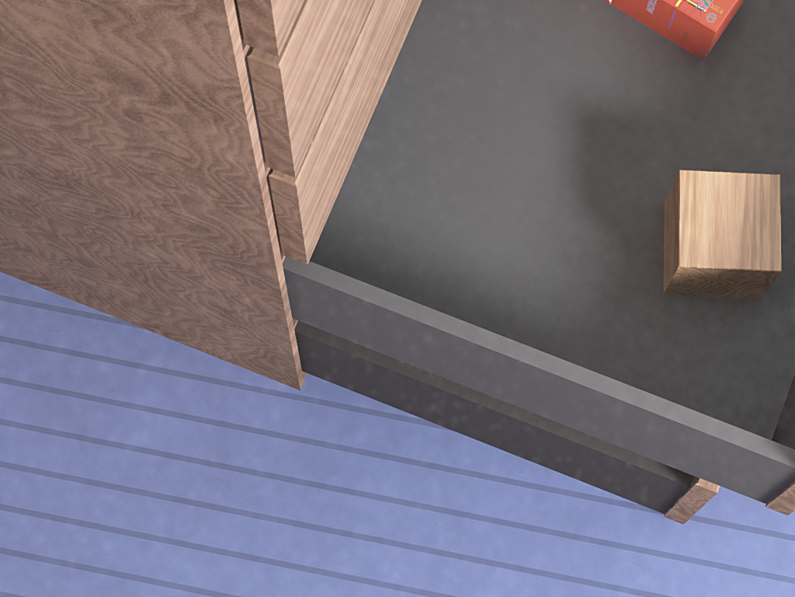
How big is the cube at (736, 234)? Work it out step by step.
Actual size ≈ 6.2 cm
Edge pixels: (664, 231), (780, 237)
Apparent size = √((780 - 664)² + (237 - 231)²) = 116 px
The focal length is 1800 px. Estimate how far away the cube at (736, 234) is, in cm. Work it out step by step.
Distance = focal length × actual size / apparent size = 1800 × 6.2 / 116 = 96.2 cm
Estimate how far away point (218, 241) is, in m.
0.805
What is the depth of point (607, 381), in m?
0.833
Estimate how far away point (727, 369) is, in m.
0.924
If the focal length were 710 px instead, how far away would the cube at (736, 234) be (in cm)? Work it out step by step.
Distance = focal length × actual size / apparent size = 710 × 6.2 / 116 = 37.9 cm
